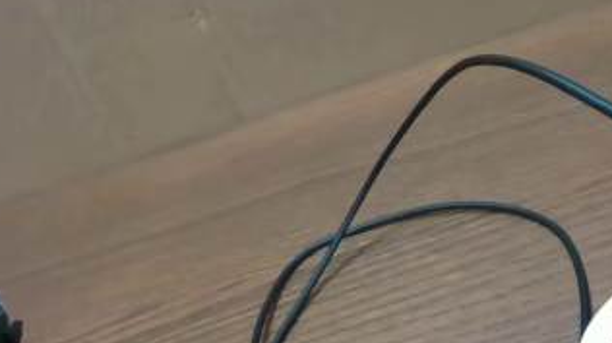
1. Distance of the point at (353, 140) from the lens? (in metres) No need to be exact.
0.54 metres
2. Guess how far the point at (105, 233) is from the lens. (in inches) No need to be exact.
23 inches
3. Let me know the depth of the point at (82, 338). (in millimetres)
455 millimetres
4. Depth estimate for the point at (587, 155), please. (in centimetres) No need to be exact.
40 centimetres
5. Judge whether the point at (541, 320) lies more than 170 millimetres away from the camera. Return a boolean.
true
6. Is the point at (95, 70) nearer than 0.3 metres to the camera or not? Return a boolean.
false
